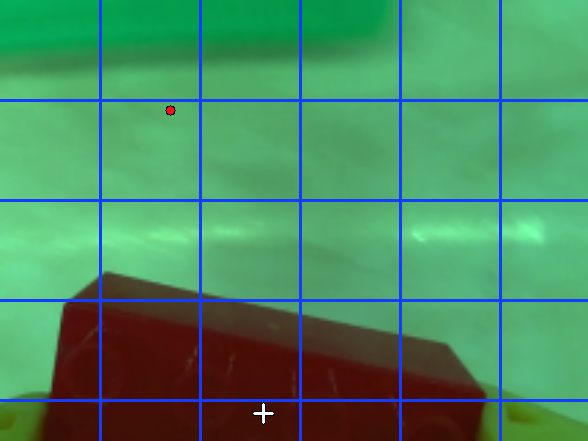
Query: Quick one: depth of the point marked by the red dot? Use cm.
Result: 16.2 cm.
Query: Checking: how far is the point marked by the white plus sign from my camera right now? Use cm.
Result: 7.4 cm.
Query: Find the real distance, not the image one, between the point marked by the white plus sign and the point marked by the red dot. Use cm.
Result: 11.0 cm.
